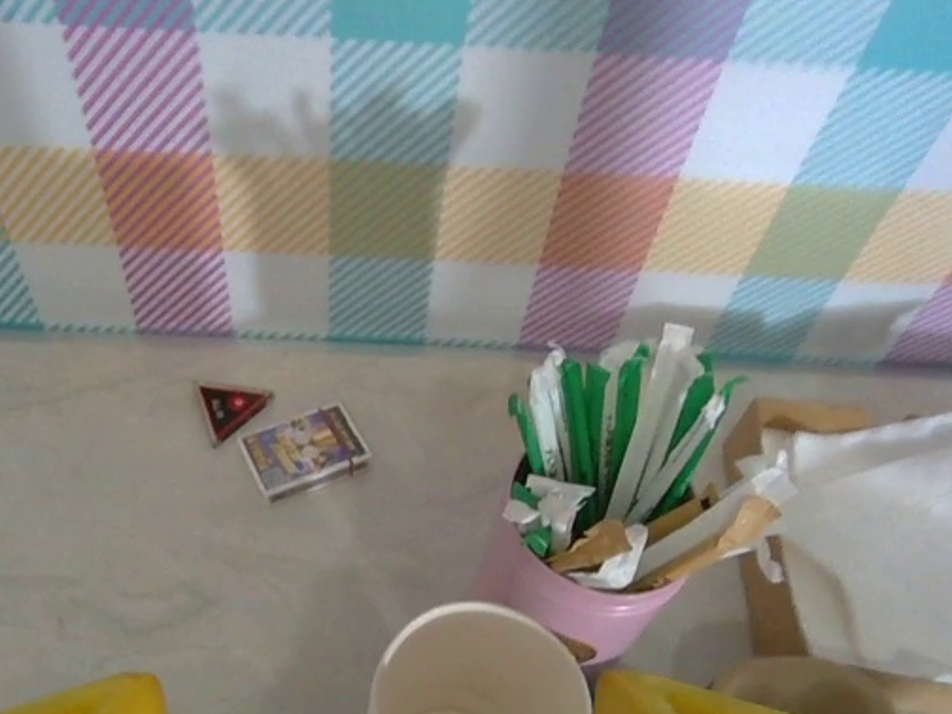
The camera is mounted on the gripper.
> will need to grip the small card at pixel x=293, y=456, how wide is it
In mm, please. A rough figure will do. Answer in JSON.
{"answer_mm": 84}
> Please tell me the depth of the red triangle as seen from the camera. In mm, please. A rough figure will do. Answer in JSON.
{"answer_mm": 604}
> What's the distance between the small card at pixel x=293, y=456 and the red triangle at pixel x=229, y=405? In mm, please. A rough figure will do. Answer in JSON.
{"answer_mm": 81}
